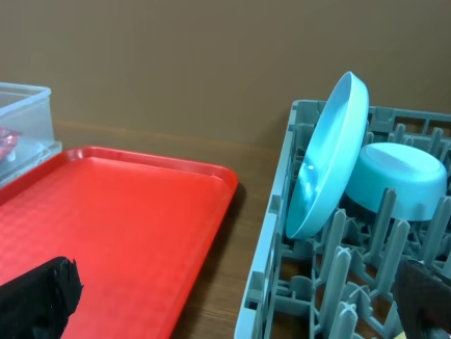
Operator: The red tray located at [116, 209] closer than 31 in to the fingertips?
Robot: Yes
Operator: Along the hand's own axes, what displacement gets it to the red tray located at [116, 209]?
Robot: Left: 6.1 in / down: 7.0 in / forward: 11.5 in
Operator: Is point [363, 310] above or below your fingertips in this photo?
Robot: Below
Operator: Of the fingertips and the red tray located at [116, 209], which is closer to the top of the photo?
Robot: The red tray located at [116, 209]
